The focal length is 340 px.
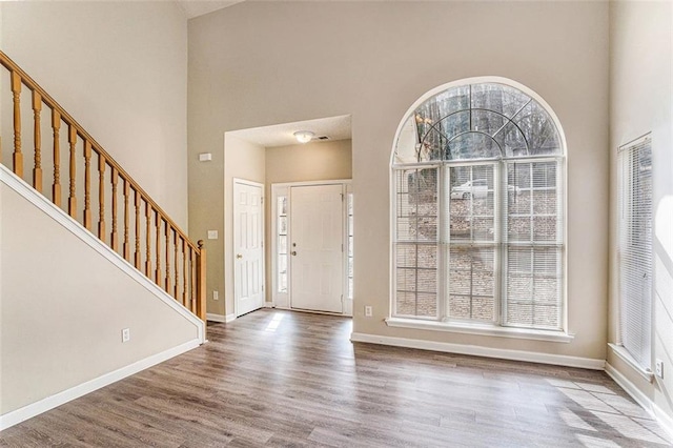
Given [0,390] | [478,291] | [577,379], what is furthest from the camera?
[478,291]

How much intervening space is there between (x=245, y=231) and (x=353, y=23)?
3.16 m

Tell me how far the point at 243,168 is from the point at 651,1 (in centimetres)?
461

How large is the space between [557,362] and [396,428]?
6.56 feet

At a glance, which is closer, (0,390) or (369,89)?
(0,390)

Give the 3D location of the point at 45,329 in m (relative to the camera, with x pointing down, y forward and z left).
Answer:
(0.78, 2.51, 2.14)

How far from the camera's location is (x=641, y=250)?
2686 mm

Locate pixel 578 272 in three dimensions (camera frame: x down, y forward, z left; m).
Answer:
(0.46, 3.25, -2.30)

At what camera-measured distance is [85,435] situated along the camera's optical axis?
7.26ft

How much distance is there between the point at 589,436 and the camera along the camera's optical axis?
218 cm

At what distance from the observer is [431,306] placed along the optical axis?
3781 millimetres

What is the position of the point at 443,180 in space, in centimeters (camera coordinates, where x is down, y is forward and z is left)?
(-48, 373, -117)

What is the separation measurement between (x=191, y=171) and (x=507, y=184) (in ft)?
13.6

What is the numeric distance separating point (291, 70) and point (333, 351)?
3.39 m

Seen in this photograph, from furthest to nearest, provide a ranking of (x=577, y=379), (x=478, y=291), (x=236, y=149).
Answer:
1. (x=236, y=149)
2. (x=478, y=291)
3. (x=577, y=379)

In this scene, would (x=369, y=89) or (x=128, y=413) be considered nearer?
(x=128, y=413)

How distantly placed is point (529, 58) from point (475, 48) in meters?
0.52

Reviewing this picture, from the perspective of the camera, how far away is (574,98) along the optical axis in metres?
3.25

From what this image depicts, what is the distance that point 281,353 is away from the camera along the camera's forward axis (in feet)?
11.8

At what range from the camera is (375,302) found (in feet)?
12.8

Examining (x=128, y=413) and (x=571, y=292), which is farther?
(x=571, y=292)

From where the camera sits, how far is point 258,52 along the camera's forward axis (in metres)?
4.48

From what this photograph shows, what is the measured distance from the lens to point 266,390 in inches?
110
